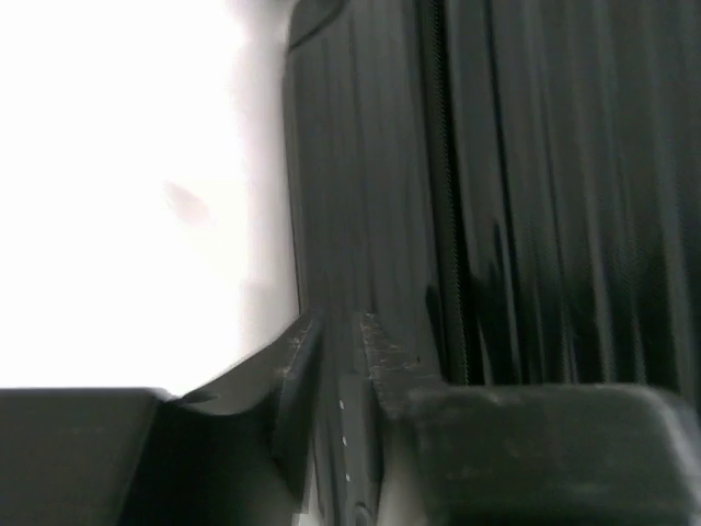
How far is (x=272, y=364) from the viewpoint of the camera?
94mm

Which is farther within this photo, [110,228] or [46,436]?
[110,228]

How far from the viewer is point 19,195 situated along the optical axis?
0.503ft

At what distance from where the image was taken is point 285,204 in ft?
0.781

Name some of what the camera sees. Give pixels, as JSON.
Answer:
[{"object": "ribbed shell", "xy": [526, 196]}]

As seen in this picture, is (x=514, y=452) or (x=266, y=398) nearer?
(x=514, y=452)

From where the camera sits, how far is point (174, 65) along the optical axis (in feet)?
0.650

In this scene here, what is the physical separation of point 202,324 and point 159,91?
10.7 cm

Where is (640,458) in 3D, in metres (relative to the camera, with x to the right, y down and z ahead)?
(0.021, 0.013, 0.030)

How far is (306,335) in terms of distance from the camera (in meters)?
0.114

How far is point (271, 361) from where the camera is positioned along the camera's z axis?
96mm

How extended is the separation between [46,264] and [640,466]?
0.186 meters

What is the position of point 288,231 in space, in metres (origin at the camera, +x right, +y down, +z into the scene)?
(-0.033, -0.023, 0.238)

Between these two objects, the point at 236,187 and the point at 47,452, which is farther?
the point at 236,187

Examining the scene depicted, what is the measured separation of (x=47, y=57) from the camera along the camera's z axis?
0.162 metres

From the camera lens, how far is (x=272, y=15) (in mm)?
234

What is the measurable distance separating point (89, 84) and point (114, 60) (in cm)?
1.6

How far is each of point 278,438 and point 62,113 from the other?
16.3 cm
